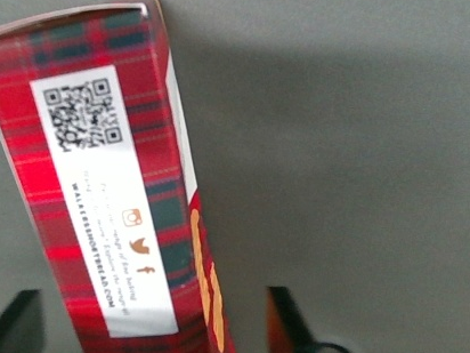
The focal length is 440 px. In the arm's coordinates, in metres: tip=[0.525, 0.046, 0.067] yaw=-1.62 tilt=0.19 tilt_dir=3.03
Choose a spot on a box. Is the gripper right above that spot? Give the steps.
Box: at (78, 81)
Going straight down, the gripper lands at: (150, 295)
Error right in the picture: about -0.010 m
Error up in the picture: about 0.087 m
Picture right, in the arm's axes = (cos(yaw), sin(yaw)) = (cos(-1.62), sin(-1.62)) = (-0.049, -0.999)
Picture up, in the arm's axes = (-sin(yaw), cos(yaw)) = (0.999, -0.049)
Move = error right * picture right + error up * picture up = -0.010 * (-0.049, -0.999) + 0.087 * (0.999, -0.049) = (0.087, 0.006) m
New position = tip + move = (0.525, 0.046) + (0.087, 0.006) = (0.612, 0.052) m
Length of the move = sqrt(0.087^2 + 0.006^2) = 0.087 m
Lined up (within 0.02 m)? 0.087 >= 0.02, so no
